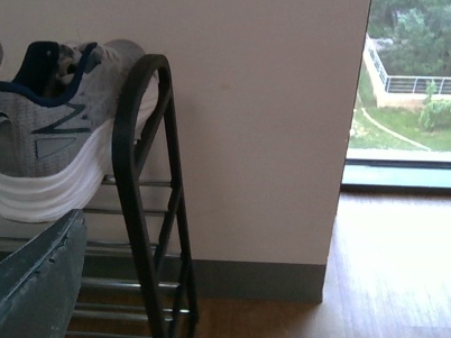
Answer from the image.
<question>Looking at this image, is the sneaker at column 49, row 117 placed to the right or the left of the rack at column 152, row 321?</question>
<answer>left</answer>
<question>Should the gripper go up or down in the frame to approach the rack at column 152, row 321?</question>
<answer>down</answer>
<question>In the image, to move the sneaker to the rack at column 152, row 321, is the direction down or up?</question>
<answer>down</answer>
